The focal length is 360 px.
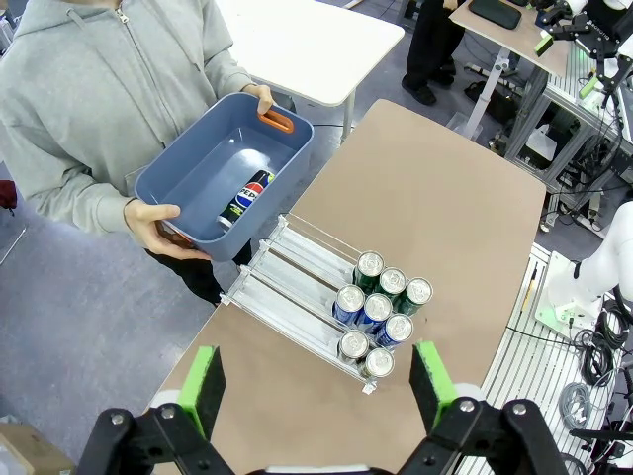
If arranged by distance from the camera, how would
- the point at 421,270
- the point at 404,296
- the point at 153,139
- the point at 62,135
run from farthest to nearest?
the point at 421,270 > the point at 404,296 > the point at 153,139 > the point at 62,135

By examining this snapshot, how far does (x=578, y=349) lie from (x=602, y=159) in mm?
1844

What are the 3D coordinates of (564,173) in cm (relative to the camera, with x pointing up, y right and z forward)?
(39.8, 148.7, 176.3)

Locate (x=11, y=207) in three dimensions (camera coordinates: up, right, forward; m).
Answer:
(0.210, -1.992, 1.687)

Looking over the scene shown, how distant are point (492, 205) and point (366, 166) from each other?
362 millimetres

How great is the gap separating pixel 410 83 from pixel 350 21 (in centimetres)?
112.8

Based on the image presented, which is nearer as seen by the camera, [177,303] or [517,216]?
[517,216]

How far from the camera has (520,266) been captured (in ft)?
2.672

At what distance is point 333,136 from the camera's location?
215.5 cm

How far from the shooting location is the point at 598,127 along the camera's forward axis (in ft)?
4.250

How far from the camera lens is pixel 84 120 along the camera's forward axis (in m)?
0.443

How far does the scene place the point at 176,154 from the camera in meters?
0.572

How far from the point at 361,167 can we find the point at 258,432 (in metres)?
0.694

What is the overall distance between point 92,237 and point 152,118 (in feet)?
5.395

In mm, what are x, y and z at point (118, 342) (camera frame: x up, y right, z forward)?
(-524, -1013, 1560)

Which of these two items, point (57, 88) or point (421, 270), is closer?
point (57, 88)

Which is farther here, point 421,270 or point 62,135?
point 421,270

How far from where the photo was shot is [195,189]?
62.3 centimetres

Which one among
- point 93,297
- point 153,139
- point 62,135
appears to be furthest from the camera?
point 93,297

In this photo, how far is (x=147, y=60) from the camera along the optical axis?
475mm

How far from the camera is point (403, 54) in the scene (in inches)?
99.40

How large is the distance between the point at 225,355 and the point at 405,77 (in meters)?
2.228

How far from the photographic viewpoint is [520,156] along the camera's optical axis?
6.162ft
